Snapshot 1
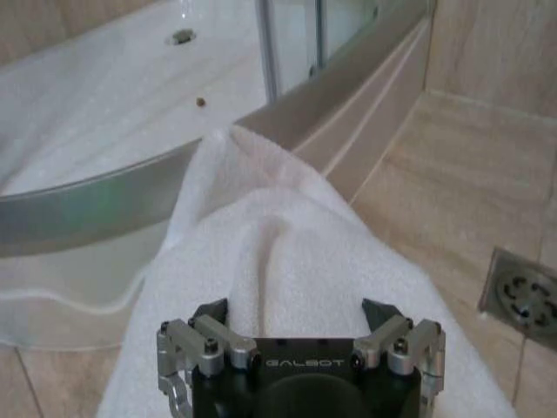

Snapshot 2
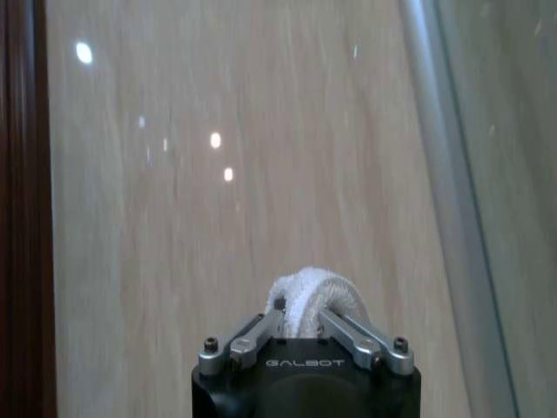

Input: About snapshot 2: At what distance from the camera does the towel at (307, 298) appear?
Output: Roughly 6.7 inches
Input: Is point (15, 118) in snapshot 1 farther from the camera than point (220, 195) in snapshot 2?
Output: Yes
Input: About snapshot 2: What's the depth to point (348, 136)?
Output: Roughly 14.9 inches
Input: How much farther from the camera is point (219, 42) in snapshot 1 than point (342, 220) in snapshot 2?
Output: 14.7 inches
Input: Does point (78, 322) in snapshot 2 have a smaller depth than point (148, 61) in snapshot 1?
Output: Yes
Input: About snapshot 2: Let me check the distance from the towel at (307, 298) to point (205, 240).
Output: Roughly 8.4 inches
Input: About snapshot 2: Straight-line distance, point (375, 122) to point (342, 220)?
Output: Roughly 4.4 inches
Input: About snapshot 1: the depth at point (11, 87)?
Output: Roughly 28.1 inches
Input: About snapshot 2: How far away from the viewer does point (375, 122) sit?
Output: Roughly 15.1 inches
